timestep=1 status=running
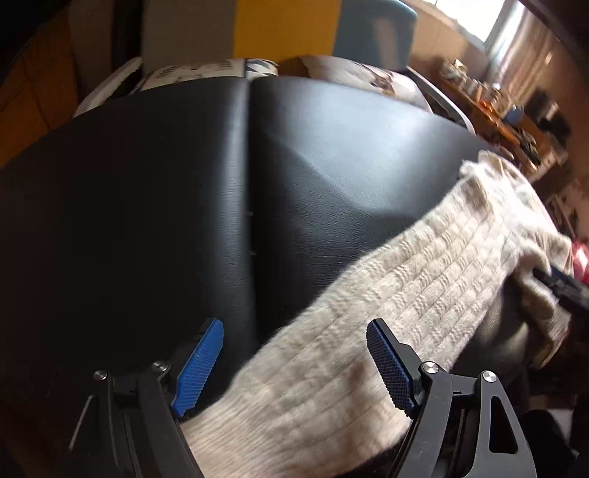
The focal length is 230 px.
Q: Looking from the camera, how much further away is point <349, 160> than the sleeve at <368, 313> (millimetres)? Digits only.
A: 85
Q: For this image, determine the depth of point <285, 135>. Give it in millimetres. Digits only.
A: 227
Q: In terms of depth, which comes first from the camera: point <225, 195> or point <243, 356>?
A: point <243, 356>
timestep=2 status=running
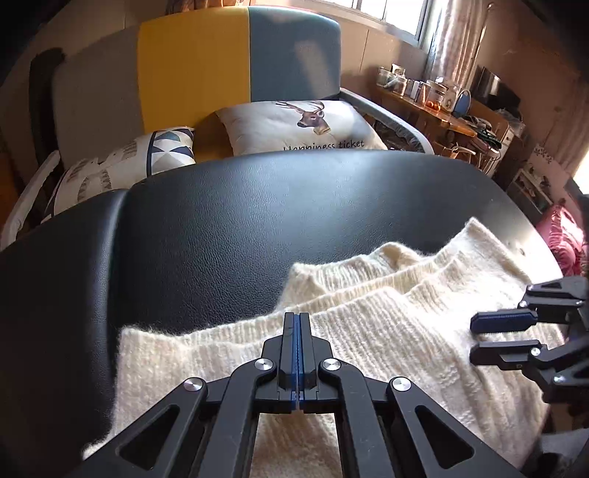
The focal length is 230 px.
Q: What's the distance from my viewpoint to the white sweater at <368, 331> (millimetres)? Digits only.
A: 129
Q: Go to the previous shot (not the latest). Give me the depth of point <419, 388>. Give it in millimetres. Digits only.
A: 64
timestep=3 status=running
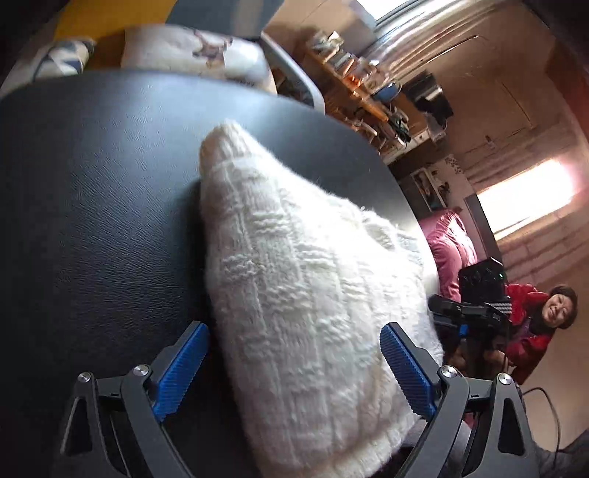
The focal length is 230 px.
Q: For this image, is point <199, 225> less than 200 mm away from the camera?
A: yes
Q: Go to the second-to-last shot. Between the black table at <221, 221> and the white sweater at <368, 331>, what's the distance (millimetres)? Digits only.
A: 158
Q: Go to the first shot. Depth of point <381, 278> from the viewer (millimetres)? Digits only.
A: 150
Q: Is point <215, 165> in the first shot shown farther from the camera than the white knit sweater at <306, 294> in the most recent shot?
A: yes
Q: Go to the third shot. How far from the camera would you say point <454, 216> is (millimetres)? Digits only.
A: 1744
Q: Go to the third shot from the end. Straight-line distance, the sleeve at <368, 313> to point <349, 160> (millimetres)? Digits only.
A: 165
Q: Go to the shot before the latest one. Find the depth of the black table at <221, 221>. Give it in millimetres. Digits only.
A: 204
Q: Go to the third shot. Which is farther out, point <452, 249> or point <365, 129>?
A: point <365, 129>
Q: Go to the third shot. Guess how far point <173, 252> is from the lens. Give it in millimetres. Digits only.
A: 136
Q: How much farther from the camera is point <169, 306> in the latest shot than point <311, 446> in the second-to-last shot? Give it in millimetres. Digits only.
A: 34
